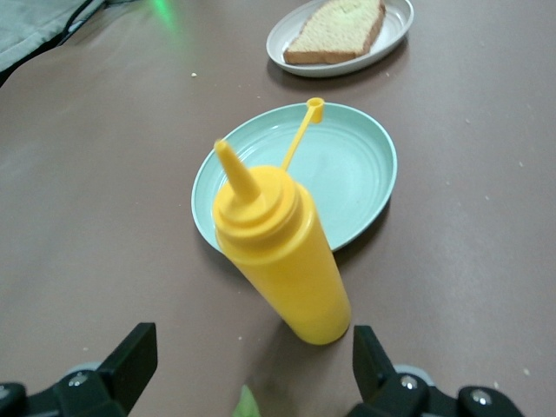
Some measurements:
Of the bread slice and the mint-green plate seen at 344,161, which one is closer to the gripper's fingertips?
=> the mint-green plate
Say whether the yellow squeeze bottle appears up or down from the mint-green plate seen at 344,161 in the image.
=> down
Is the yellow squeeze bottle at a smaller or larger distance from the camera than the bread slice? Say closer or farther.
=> closer
